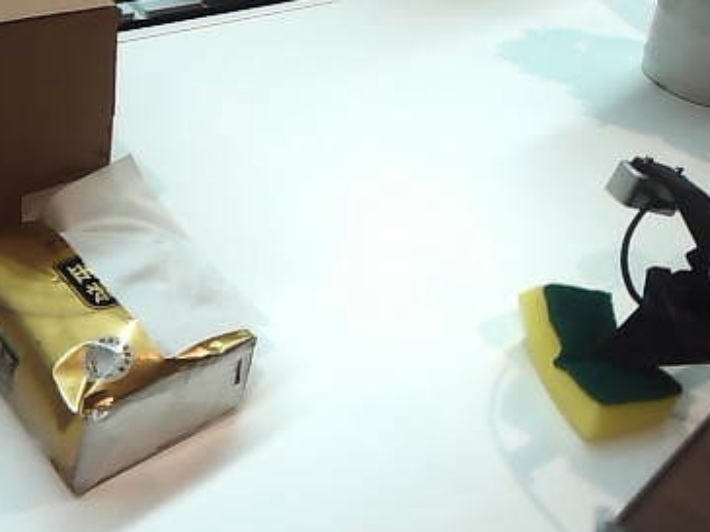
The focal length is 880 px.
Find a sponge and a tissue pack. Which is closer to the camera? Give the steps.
Sponge: at (609, 400), depth ≈ 52.3 cm
Tissue pack: at (94, 390), depth ≈ 40.4 cm
Comparison: 40.4 < 52.3
Closer to the camera: tissue pack
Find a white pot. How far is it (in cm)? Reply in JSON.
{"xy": [709, 49], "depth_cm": 92.7}
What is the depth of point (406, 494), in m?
0.467
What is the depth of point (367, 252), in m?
0.623
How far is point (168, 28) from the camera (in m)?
0.816
